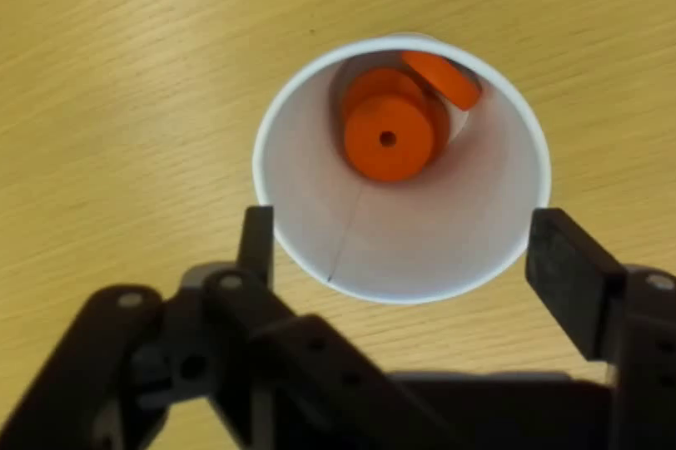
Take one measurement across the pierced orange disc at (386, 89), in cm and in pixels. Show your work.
Real size ≈ 3.2 cm
Edge pixels: (343, 96), (417, 84)
Size in the image = √((417 − 343)² + (96 − 84)²) = 75 px
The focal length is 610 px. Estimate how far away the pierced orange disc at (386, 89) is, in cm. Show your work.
Depth = focal length × real size / size in the image = 610 × 3.2 / 75 = 26.0 cm
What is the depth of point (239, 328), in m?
0.105
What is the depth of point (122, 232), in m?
0.348
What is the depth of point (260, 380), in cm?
9.8
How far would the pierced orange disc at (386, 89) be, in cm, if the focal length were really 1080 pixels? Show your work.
Depth = focal length × real size / size in the image = 1080 × 3.2 / 75 = 46.1 cm
